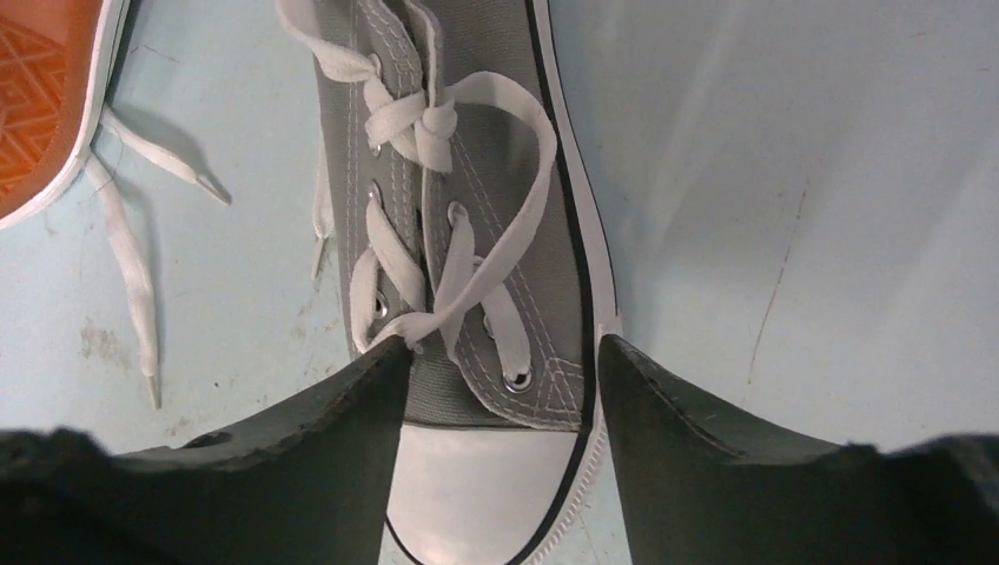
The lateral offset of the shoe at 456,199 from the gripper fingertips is 0.5 in to the left.
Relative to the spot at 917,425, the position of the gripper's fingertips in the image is higher.
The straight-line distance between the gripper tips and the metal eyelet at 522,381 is 0.5 in.
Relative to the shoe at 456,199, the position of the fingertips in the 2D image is lower.
